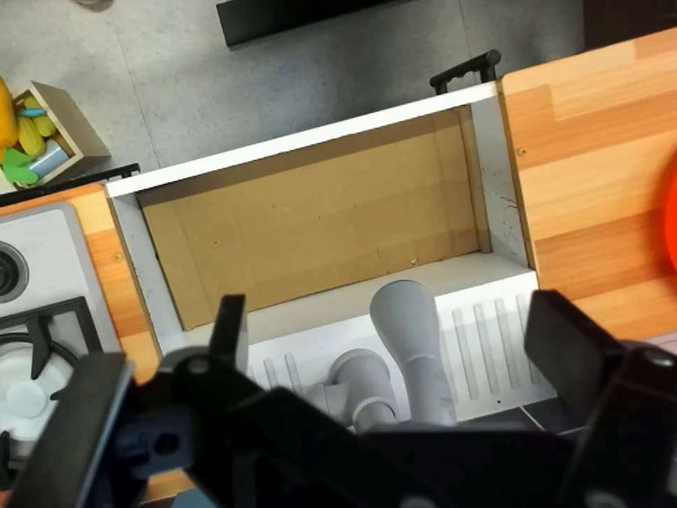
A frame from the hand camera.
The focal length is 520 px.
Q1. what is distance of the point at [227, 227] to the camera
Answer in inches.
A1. 20.7 in.

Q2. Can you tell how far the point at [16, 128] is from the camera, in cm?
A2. 78.7 cm.

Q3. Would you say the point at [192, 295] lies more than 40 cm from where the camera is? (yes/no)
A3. Yes.

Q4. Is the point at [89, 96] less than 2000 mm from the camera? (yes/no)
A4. Yes.

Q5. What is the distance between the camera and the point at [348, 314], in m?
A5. 0.470 m.

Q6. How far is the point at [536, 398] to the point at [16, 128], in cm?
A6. 82.2 cm.

